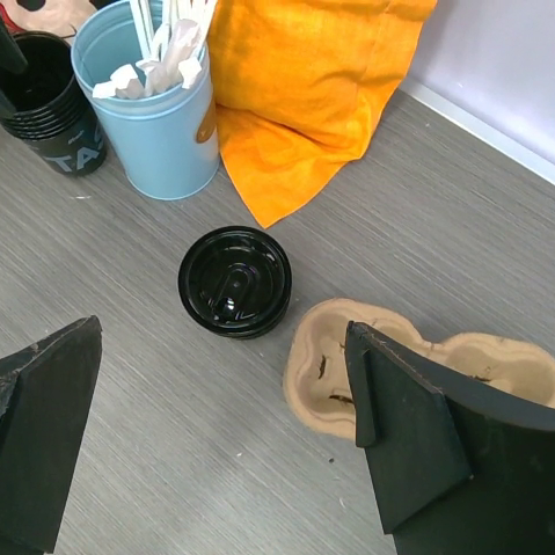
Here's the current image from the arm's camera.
Measuring sideways from the blue cup at (161, 136), which edge of the frame, left or right, could a ruler reach in the shortest distance?
a) left b) right
a)
Quick one, camera's view: which side of the black cup at (56, 121) is farther from the gripper, left or right?
a) right b) left
b)
Measuring horizontal pixel position from the image's left edge, is the blue cup at (161, 136) nearer to that edge than the black cup at (56, 121)?
a) no b) yes
a)
